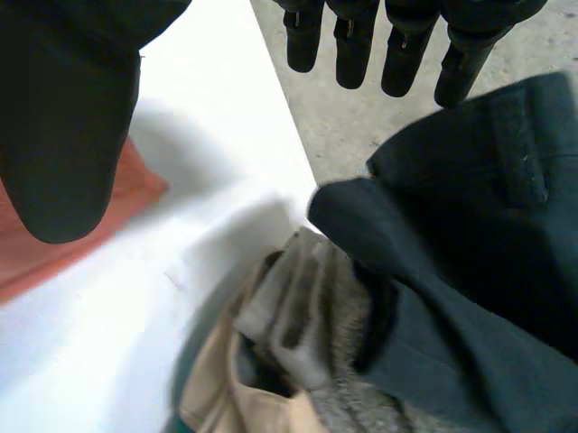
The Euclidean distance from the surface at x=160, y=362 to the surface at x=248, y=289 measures 6.5 centimetres.
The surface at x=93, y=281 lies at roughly 16.8 centimetres from the camera.
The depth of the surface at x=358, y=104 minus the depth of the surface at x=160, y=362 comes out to 33.4 centimetres.
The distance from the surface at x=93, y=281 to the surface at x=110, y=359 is 3.7 centimetres.
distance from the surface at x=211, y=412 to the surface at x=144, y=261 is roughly 8.7 centimetres
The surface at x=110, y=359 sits 16.5 centimetres from the camera.
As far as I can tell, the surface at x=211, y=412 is 17.0 centimetres from the camera.
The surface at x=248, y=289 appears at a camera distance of 22.6 centimetres.
